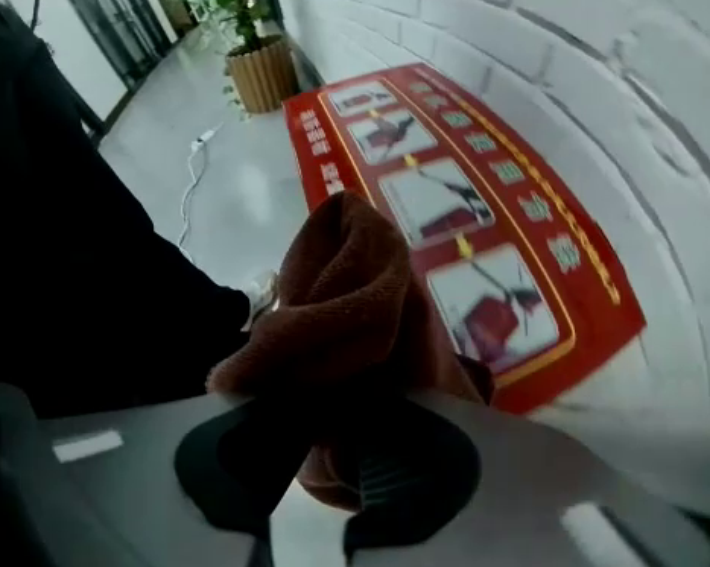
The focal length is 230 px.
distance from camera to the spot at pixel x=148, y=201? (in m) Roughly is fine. 0.96
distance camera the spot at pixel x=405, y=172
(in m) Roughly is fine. 0.15
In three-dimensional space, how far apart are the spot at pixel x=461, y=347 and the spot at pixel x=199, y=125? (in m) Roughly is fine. 1.84
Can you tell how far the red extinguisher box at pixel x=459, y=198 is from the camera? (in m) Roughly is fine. 0.14
